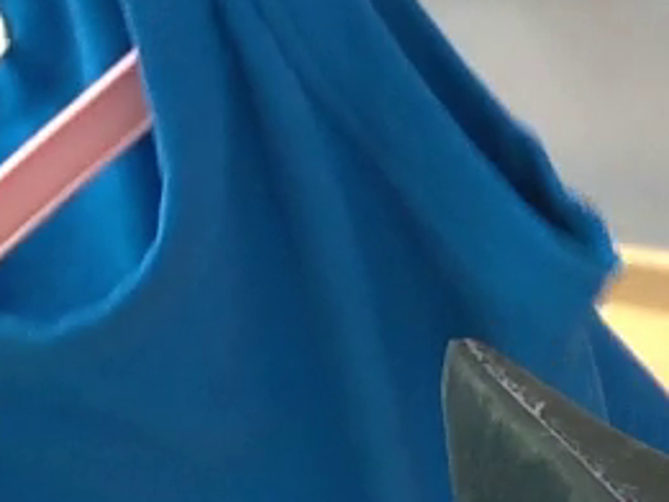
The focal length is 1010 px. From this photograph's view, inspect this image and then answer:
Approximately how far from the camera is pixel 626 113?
0.733 m

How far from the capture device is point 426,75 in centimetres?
25.6

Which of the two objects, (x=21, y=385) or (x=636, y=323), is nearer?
(x=21, y=385)

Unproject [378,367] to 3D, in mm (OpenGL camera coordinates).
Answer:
(11, -30, -264)

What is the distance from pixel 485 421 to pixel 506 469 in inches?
0.42

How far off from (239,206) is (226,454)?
2.68 inches

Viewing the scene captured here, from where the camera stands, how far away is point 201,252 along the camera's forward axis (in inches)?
9.23

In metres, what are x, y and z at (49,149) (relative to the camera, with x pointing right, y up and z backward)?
(-0.069, 0.024, -0.237)

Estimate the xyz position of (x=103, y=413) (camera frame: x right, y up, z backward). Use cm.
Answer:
(-5.7, -4.0, -24.5)

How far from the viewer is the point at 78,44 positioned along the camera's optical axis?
0.245 metres

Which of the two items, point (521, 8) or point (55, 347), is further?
point (521, 8)

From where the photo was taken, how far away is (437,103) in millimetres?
251

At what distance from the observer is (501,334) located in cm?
26.7

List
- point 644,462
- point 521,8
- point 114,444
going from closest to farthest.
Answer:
point 644,462, point 114,444, point 521,8

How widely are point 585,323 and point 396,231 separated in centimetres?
5.8

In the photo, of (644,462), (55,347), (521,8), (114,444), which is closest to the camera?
(644,462)

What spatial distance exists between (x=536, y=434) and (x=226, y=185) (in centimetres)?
14.3

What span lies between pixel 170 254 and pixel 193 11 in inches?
2.17

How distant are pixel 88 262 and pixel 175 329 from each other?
3.3 cm

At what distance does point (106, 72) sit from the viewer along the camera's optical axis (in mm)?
240

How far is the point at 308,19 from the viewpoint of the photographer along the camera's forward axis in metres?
0.230

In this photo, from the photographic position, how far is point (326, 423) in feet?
0.890
